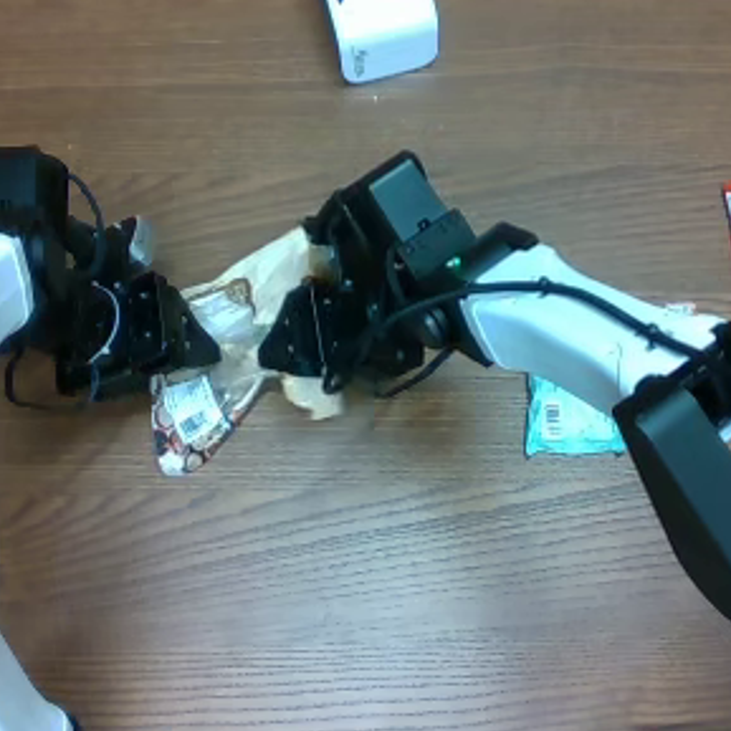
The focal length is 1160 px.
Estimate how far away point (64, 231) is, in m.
0.79
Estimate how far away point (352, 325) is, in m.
0.82
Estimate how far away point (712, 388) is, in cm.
54.0
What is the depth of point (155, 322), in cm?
82.2
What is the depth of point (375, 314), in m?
0.81
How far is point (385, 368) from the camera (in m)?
0.86
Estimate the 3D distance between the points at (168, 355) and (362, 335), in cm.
14.2
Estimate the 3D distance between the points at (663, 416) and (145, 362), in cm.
44.2
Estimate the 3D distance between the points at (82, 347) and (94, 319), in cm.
2.1
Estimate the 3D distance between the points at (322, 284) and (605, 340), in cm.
30.3
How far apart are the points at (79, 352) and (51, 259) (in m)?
0.11
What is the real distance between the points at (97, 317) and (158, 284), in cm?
5.6
